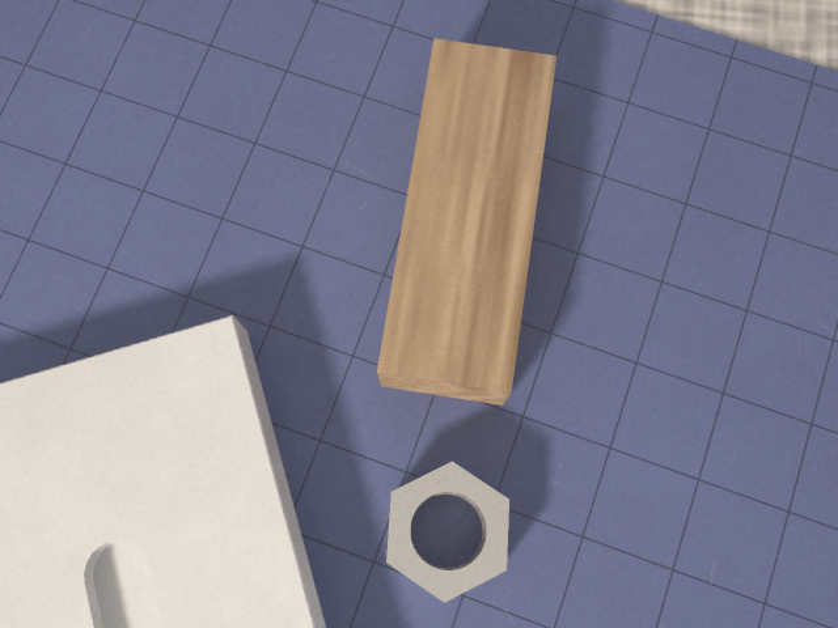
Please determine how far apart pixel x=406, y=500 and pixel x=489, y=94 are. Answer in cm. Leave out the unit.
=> 11.8
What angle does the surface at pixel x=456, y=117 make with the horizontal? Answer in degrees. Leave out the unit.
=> 0
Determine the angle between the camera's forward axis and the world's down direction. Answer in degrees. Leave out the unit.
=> 13
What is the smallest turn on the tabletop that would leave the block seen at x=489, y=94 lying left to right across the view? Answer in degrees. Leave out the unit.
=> 81
